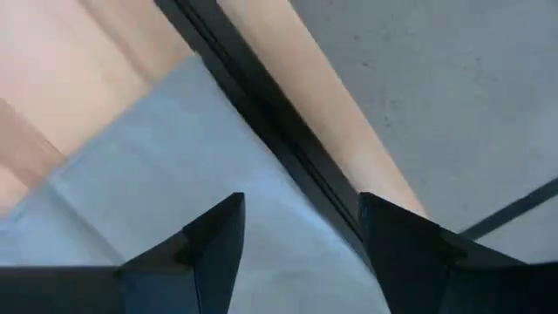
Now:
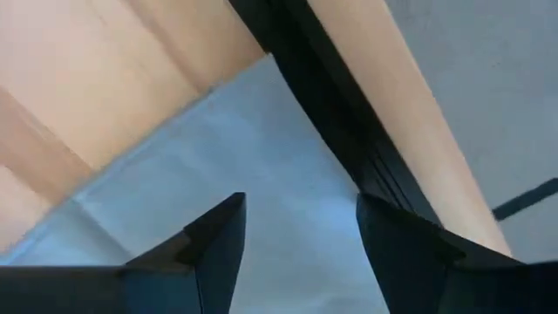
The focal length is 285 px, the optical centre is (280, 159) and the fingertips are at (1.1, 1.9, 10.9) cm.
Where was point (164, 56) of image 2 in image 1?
[120, 54]
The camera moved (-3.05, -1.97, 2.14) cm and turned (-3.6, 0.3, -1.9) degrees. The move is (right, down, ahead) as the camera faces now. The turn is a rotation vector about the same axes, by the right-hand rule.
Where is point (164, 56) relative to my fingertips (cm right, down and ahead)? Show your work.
Match in image 1: (120, 54)
Lens distortion: small
With the camera's turn undone = (120, 54) rotated by (3.6, -0.3, 1.9) degrees = (118, 27)
Parallax in x = 118 - 164 = -46 px
Pixels from centre = 118 - 280 = -162 px
Depth = (focal length * move right - pixels from centre * move ahead) / parallax = (285 * (-3.05) - (-162) * 2.14) / (-46) = (-869.25 - (-346.68)) / (-46) = -522.57 / (-46) = 11.4 cm
Right of the camera = (x - centre x) * depth / focal length = (164 - 280) * 11.4 / 285 = -4.6 cm
Down from the camera = (y - centre y) * depth / focal length = (56 - 159) * 11.4 / 285 = -4.1 cm
Offset = (right, down, depth) - fingertips = (-4.6, -4.1, 11.4) - (1.1, 1.9, 10.9) = (-5.7, -6.0, 0.5) cm
Would the fingertips close on that exact spot? no
